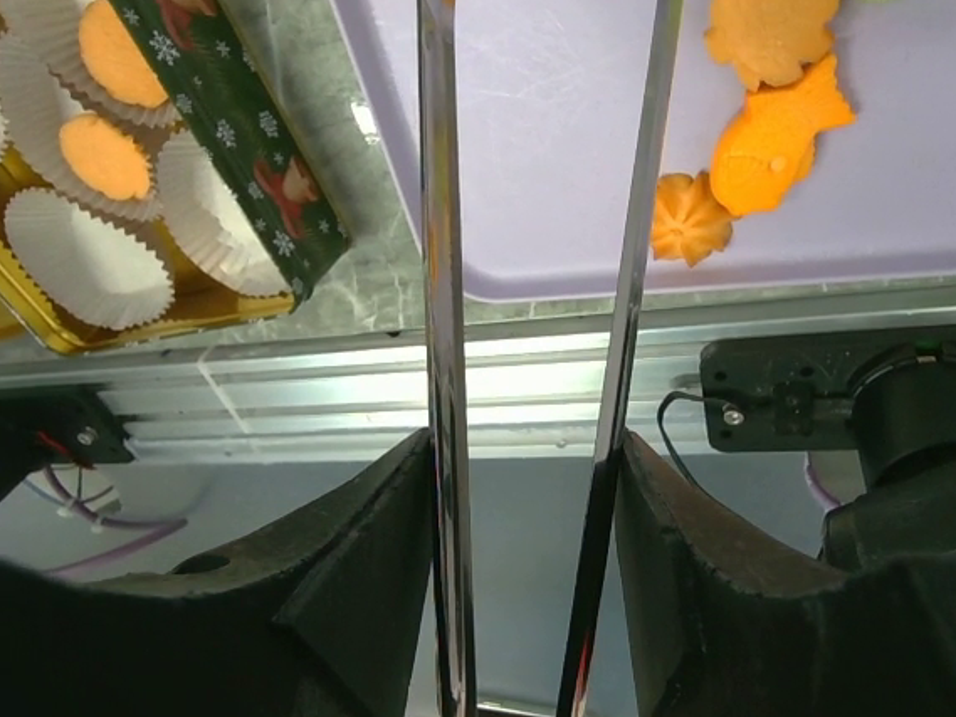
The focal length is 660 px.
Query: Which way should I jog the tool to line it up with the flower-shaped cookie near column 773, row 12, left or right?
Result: Right
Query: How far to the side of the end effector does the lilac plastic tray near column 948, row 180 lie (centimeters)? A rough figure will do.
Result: Right by 16cm
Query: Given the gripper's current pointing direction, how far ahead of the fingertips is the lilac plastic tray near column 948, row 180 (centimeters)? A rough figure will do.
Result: 14cm
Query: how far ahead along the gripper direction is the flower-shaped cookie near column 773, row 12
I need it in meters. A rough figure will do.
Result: 0.15m
